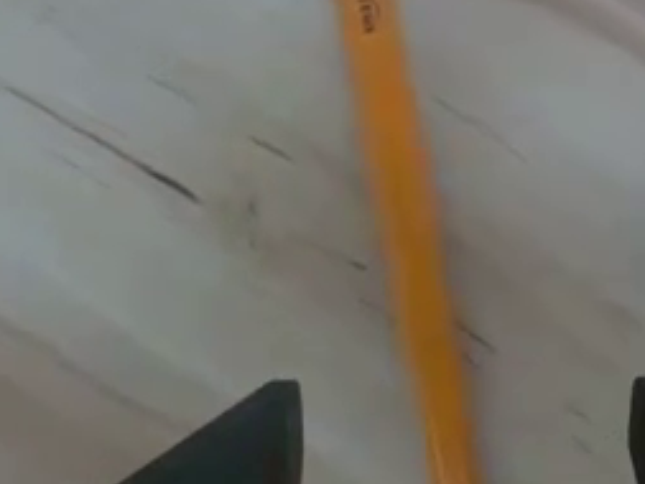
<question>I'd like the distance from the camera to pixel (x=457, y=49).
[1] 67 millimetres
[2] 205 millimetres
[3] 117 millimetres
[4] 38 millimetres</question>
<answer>3</answer>
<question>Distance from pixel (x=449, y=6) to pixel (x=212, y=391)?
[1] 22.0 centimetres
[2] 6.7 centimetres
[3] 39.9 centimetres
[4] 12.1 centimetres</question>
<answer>2</answer>
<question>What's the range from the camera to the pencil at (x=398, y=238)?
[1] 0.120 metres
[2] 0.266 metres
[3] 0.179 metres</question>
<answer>1</answer>
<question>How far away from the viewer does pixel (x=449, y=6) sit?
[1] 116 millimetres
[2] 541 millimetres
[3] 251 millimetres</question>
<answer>1</answer>
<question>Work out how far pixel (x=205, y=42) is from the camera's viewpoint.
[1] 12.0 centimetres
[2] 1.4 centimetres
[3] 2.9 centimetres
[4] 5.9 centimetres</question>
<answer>1</answer>
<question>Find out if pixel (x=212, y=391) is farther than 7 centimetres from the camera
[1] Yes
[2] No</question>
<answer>1</answer>
